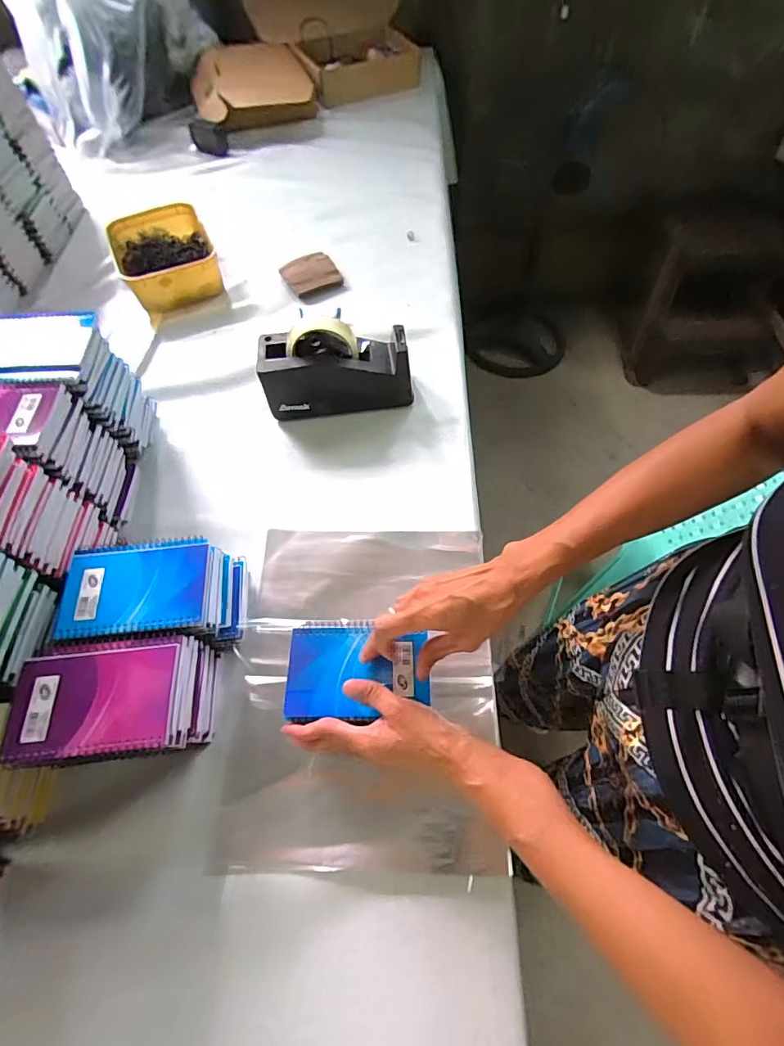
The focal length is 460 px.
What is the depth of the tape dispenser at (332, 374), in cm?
63.3
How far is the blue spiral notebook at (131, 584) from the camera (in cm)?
43.6
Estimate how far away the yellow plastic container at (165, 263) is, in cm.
81.3
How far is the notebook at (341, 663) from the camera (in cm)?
42.8
